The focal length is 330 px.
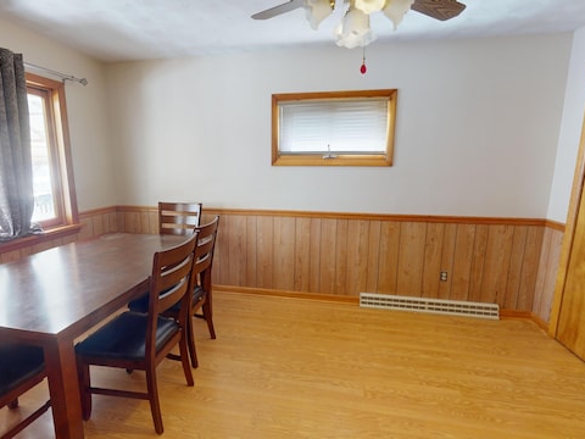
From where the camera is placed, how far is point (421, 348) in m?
2.48

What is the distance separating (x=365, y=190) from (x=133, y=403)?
2.37 meters

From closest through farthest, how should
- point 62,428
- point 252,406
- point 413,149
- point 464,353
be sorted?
1. point 62,428
2. point 252,406
3. point 464,353
4. point 413,149

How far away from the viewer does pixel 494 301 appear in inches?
120

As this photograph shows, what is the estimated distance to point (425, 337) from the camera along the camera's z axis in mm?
2633

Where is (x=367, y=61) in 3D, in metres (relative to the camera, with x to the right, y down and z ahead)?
(0.62, -1.33, 2.86)

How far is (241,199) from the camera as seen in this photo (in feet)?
10.6

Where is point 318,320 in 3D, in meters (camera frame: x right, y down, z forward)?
(0.21, 0.85, 2.84)

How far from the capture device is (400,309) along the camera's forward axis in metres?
3.07

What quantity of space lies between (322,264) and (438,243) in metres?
1.02

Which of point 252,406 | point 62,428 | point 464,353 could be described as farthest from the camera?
point 464,353

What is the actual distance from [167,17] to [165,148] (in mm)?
1300

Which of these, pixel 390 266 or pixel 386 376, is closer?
pixel 386 376

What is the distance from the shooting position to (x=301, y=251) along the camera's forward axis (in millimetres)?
3217

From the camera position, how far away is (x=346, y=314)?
2978 millimetres

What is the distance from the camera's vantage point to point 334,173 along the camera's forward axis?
306 cm

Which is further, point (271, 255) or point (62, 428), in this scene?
point (271, 255)

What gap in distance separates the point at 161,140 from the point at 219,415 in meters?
2.54

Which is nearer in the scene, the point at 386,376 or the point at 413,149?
the point at 386,376

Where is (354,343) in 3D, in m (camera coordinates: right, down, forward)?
(0.44, 0.91, 2.50)

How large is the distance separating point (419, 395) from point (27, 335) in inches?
77.8

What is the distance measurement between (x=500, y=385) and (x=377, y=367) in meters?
0.70

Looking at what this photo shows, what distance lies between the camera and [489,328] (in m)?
2.81
